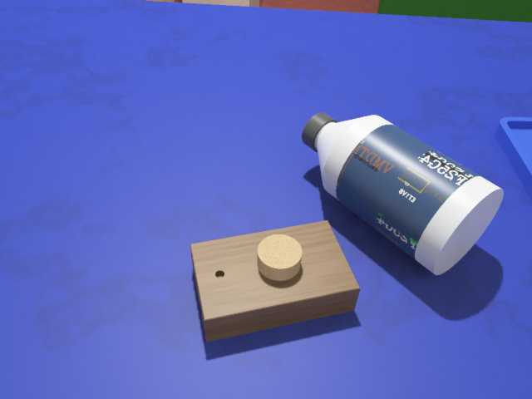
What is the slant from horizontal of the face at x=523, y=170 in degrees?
89°.
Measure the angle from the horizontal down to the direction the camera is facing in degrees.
44°.
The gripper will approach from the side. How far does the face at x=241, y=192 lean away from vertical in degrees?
90°.
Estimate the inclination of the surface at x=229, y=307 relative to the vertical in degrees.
90°.
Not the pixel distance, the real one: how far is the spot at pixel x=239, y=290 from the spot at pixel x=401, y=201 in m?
0.12 meters.
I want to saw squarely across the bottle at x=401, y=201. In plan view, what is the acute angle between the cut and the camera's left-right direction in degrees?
41°.
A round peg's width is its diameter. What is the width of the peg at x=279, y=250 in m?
0.03 meters.
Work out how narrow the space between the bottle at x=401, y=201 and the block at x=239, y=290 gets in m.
0.02 meters.
